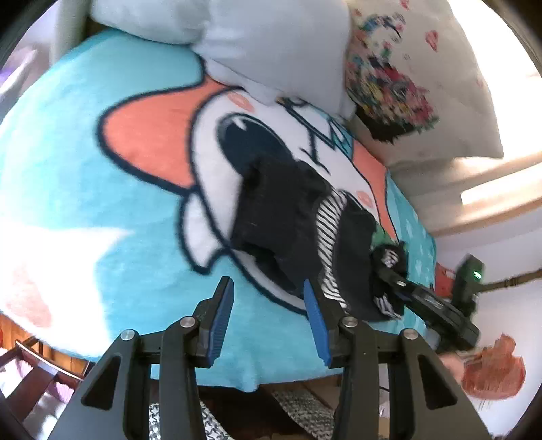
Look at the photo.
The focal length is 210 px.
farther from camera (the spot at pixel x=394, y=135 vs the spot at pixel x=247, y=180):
spot at pixel x=394, y=135
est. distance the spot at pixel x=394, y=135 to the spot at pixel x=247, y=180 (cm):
27.8
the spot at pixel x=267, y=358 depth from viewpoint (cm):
16.0
